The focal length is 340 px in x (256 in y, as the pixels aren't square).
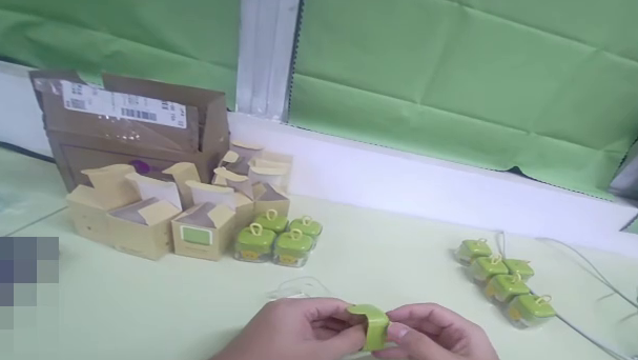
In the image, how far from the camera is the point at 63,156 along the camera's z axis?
20.18 inches

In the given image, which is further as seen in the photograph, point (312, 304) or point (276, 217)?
point (276, 217)

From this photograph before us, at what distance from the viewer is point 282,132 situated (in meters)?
0.692

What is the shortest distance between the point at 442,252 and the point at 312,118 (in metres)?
0.405

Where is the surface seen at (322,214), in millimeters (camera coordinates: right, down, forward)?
(7, 82, 603)

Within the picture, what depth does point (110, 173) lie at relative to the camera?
1.406ft

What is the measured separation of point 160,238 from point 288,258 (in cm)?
14.8

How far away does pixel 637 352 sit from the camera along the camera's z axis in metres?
0.329

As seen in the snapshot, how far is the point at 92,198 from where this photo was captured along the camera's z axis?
429 mm

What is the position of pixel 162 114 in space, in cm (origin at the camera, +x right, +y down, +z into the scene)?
(-17.8, -9.6, 47.0)

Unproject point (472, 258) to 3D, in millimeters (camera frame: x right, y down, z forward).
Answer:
(241, 161, 483)

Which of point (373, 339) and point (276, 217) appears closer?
point (373, 339)

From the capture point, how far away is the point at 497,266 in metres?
0.445

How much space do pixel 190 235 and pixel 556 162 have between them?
70.3 centimetres

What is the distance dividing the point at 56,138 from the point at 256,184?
235 mm

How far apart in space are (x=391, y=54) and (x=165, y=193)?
0.455m

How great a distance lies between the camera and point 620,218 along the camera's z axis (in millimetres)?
606

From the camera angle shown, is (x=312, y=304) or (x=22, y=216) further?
(x=22, y=216)

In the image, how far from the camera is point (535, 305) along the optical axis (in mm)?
355

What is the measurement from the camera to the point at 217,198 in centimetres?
44.0

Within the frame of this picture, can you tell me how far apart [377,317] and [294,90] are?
0.557 m
